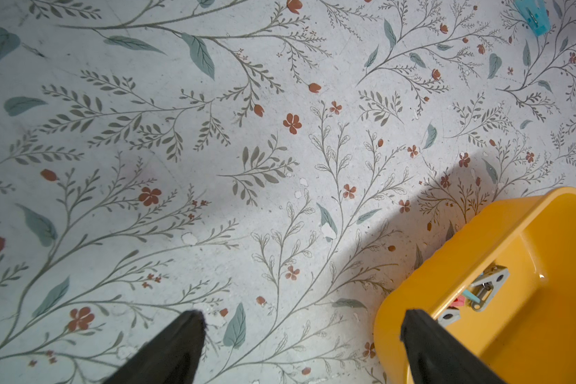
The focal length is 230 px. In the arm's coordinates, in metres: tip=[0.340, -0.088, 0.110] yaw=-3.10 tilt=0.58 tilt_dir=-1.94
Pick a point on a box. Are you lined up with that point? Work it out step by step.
Box: at (568, 327)
Spot straight below the gripper: (282, 259)
Error right in the picture ≈ 0.321 m
Error up in the picture ≈ -0.085 m
Picture right, in the arm's axes = (cos(yaw), sin(yaw)) = (cos(-3.10), sin(-3.10)) = (-0.999, -0.042)
Picture up, in the arm's axes = (-sin(yaw), cos(yaw)) = (0.042, -0.999)
Move = error right · picture right + error up · picture up = 0.321 · (-0.999, -0.042) + (-0.085) · (0.042, -0.999) = (-0.324, 0.071) m
Goal = tip + move = (0.340, -0.088) + (-0.324, 0.071) = (0.016, -0.017) m
Length of the move = √((-0.324)² + 0.071²) = 0.332 m
Lined up (within 0.02 m)? 0.332 ≥ 0.02, so no
